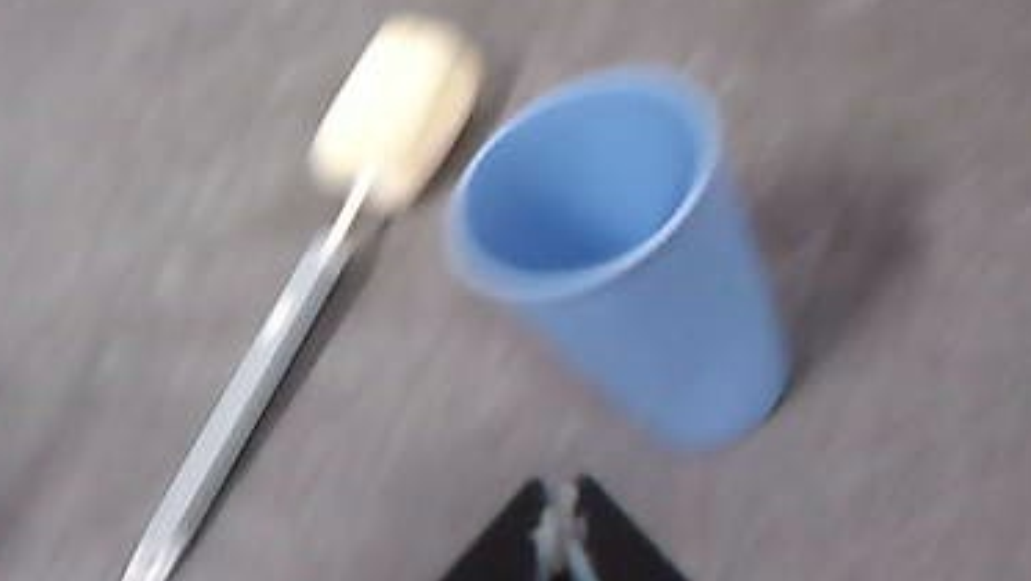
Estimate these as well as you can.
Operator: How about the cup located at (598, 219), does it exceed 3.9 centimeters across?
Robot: Yes
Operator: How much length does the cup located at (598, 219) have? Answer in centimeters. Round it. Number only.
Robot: 11
